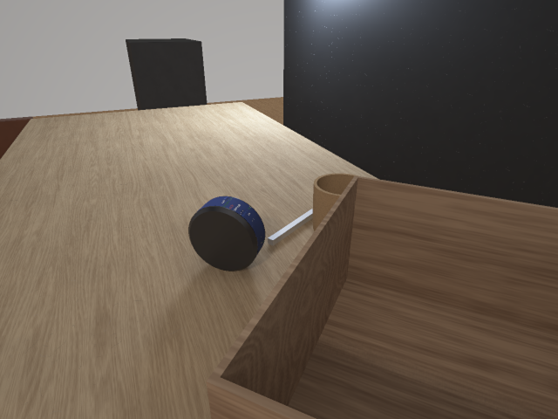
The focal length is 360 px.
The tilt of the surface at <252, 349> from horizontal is 90 deg.
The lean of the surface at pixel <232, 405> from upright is 0 deg.
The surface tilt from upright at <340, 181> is 0 deg.
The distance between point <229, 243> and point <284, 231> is 0.108 meters.
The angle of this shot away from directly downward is 63 deg.
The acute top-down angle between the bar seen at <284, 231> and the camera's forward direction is 38 deg.
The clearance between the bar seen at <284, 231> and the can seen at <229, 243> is 0.039 meters.
